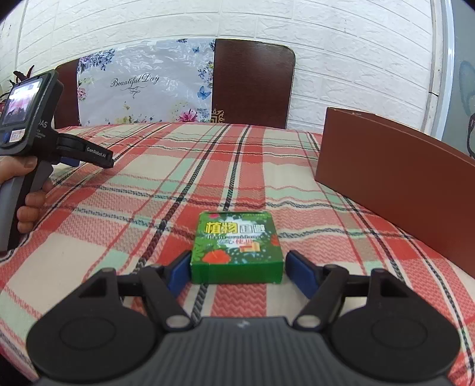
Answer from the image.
Prompt: Tell me whether the small green box at pixel (236, 246) has to head closer to the camera or farther from the camera to reach the long brown box at pixel (394, 190).
Response: farther

Prompt: Taking the small green box at pixel (236, 246) as the fixed target, in which direction, right or left, must the long brown box at pixel (394, 190) travel within the frame?
Response: left

Prompt: Is the small green box at pixel (236, 246) narrow enough to go between the gripper's fingers at their full opening of 30 millimeters? Yes or no?
Response: no

